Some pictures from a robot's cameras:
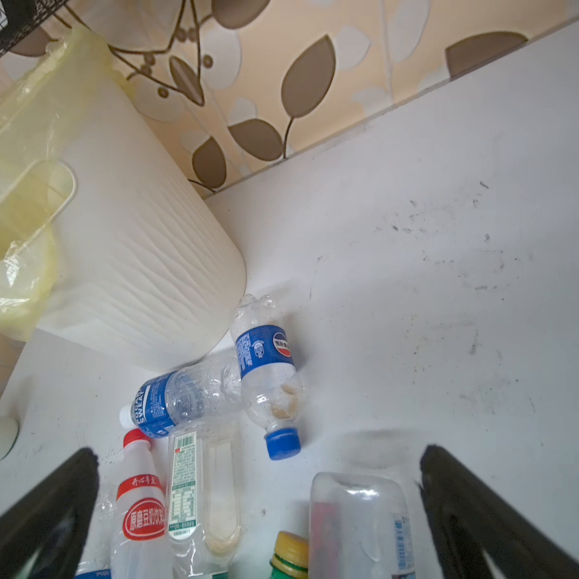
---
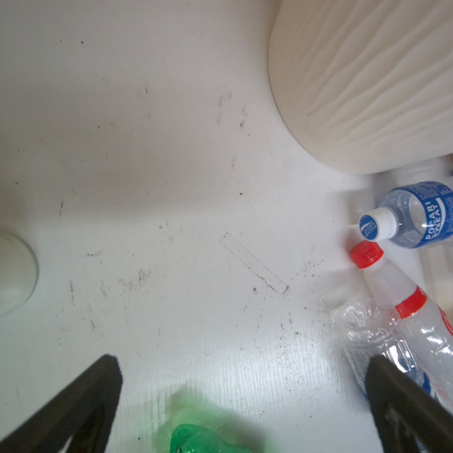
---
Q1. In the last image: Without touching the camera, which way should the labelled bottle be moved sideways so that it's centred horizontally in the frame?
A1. Left

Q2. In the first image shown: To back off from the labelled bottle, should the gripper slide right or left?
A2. Right

